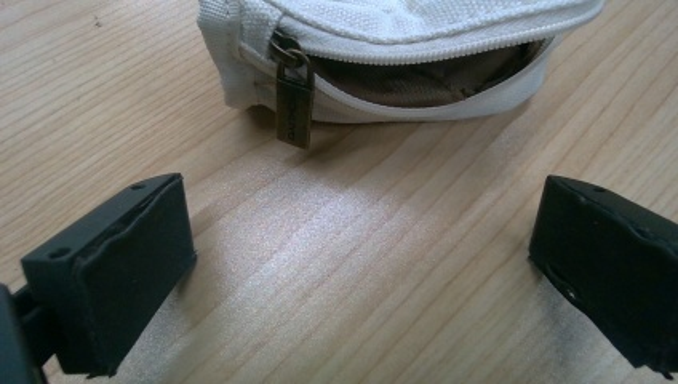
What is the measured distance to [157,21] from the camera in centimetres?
12.9

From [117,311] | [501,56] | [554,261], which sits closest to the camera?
[117,311]

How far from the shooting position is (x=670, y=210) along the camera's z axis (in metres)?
0.104

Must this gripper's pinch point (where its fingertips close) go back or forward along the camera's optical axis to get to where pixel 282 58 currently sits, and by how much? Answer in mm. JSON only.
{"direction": "back", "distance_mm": 28}

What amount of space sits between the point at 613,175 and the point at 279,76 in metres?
0.106

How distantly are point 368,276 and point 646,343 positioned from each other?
0.190 feet

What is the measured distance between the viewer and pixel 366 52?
3.06 inches

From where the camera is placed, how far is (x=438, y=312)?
9.2 cm

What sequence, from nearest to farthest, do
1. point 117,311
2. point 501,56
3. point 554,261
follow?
1. point 117,311
2. point 554,261
3. point 501,56

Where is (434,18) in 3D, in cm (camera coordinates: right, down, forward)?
(2.2, -4.1, 8.2)

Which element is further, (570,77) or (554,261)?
(570,77)

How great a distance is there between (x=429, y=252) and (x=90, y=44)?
137mm

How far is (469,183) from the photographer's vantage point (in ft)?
0.350

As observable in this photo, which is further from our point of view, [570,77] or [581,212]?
[570,77]

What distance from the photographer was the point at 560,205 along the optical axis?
7.8cm

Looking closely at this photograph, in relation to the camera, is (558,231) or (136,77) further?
(136,77)

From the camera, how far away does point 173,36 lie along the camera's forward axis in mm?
126

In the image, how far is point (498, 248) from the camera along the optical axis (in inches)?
3.90

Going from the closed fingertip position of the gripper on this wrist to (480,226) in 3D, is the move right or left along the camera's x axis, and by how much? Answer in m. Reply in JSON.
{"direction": "right", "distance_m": 0.037}

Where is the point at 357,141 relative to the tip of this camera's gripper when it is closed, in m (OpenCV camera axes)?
(0.001, -0.012, 0.004)

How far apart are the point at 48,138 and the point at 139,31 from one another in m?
0.049

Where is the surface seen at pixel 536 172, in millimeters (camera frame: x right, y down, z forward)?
(62, -6, 108)

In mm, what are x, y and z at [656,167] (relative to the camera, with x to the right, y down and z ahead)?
(101, -8, 110)

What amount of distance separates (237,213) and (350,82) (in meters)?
0.052

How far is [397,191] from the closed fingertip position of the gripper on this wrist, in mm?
14

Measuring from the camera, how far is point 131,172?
0.106 meters

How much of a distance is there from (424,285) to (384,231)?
1.8 cm
